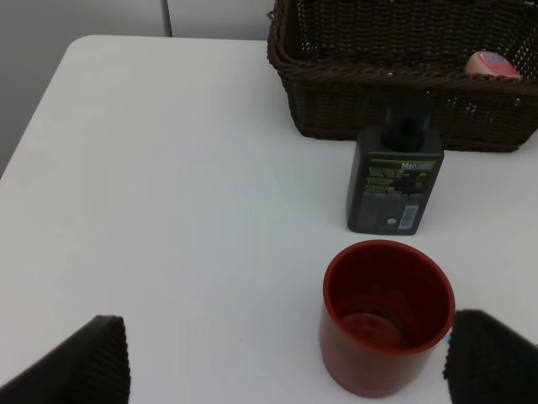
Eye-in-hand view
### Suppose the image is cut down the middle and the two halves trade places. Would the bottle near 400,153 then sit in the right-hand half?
no

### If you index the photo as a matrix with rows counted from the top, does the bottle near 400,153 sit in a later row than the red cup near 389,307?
no

